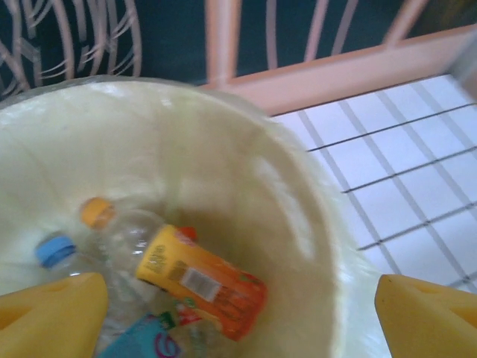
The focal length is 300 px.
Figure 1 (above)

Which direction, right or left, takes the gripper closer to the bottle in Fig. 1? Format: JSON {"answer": "left"}
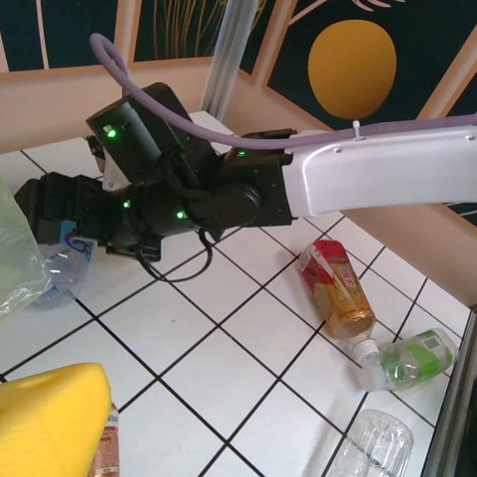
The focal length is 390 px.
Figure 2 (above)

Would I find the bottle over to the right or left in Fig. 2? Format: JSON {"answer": "right"}
